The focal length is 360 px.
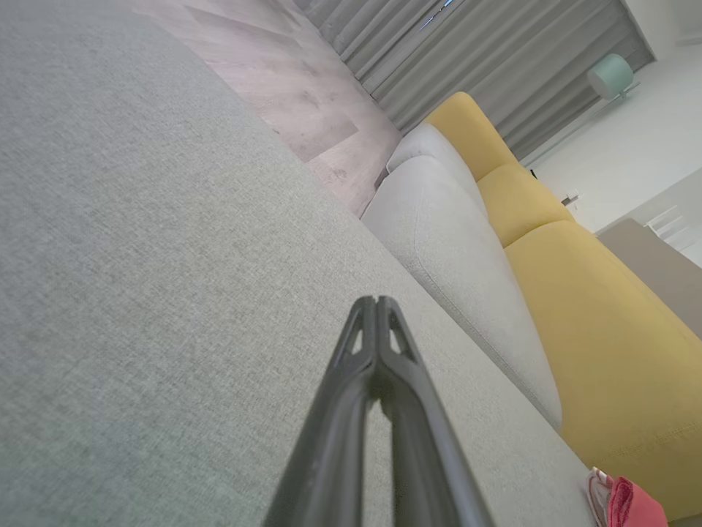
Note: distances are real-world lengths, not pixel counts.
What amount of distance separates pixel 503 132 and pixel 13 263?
3796 mm

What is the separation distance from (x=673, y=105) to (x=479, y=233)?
6.998 feet

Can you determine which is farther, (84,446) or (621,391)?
(621,391)

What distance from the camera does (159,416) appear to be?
13.5 cm

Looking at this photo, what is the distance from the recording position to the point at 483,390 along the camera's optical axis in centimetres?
35.7

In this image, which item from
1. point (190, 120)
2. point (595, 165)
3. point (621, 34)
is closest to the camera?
point (190, 120)

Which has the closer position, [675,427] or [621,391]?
[675,427]

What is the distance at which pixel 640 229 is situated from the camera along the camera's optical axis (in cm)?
154.3

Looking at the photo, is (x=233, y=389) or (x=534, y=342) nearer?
(x=233, y=389)

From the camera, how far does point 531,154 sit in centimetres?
329.1

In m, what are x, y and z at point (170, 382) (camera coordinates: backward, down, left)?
(-0.145, 0.048, 0.073)

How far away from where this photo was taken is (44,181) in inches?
6.22

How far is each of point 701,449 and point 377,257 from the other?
2.548ft

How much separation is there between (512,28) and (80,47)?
3.67 meters

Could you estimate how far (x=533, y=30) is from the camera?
2965 mm

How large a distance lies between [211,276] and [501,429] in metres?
0.30

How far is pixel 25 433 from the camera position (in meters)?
0.11

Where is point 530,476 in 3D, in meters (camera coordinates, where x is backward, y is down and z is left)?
(-0.316, 0.202, -0.170)

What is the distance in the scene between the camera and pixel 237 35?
1.60 m

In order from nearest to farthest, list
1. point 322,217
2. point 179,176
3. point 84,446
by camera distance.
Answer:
point 84,446
point 179,176
point 322,217

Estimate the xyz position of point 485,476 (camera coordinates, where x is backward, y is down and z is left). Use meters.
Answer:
(-0.260, 0.165, -0.104)

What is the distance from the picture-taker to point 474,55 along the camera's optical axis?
10.295 ft

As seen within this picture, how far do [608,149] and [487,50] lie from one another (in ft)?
4.82
